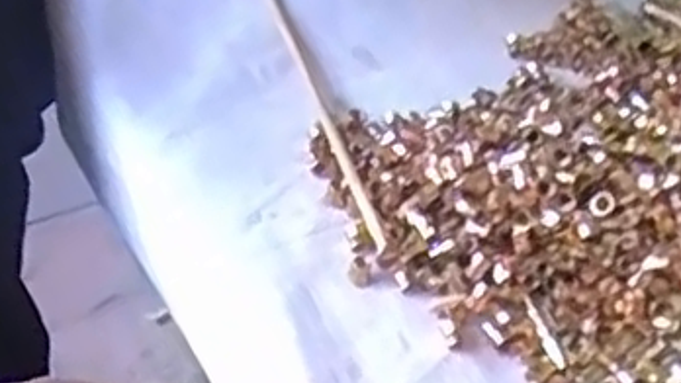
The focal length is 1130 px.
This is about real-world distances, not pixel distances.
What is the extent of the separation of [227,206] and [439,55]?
150 mm

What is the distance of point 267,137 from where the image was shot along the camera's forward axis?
520mm

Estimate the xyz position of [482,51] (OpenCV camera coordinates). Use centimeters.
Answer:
(7.0, -7.0, 57.5)

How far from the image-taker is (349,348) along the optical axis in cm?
45.0

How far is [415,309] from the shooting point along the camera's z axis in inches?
18.34

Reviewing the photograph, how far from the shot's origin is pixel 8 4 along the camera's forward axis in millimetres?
581

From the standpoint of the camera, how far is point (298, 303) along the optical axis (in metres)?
0.459

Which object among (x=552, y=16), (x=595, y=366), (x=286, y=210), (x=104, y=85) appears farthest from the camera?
(x=552, y=16)

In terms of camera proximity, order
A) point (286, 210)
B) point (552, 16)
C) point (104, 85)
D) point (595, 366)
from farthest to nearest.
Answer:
1. point (552, 16)
2. point (104, 85)
3. point (286, 210)
4. point (595, 366)

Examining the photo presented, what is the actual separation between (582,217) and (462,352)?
76mm

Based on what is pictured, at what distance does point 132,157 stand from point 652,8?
286 mm

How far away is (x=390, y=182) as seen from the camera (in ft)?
1.628

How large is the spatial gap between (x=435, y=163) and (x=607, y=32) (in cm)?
15.5

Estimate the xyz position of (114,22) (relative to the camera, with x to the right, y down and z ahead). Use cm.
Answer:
(-11.4, -8.6, 57.0)

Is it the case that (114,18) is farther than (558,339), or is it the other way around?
(114,18)

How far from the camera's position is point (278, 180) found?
50.4cm

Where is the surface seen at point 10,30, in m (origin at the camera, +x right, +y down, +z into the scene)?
(-0.173, -0.085, 0.587)

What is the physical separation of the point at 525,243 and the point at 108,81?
0.214m

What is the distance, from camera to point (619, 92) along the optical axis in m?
0.565

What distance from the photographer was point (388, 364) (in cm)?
44.8

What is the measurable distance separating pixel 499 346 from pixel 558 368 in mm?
24

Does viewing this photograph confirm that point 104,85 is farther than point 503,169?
Yes

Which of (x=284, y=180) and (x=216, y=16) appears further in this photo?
(x=216, y=16)
